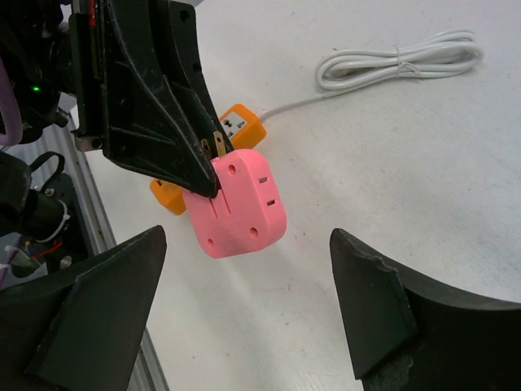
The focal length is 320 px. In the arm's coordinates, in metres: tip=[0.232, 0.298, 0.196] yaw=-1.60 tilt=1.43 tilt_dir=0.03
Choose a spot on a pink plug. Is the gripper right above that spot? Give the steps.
Pink plug: at (240, 204)
Spot straight below the gripper: (323, 310)
Error right in the image ≈ -0.010 m
Error up in the image ≈ 0.026 m
Image right, in the arm's axes = (cos(yaw), sin(yaw)) = (cos(-1.60), sin(-1.60)) = (-0.029, -1.000)
Image up, in the arm's axes = (-sin(yaw), cos(yaw)) = (1.000, -0.029)
Move = error right * image right + error up * image up = -0.010 * (-0.029, -1.000) + 0.026 * (1.000, -0.029) = (0.026, 0.009) m
Target = tip + move = (0.232, 0.298) + (0.026, 0.009) = (0.258, 0.307) m
Length of the move = sqrt(0.026^2 + 0.009^2) = 0.028 m
Lined up (within 0.02 m)? 0.028 >= 0.02, so no
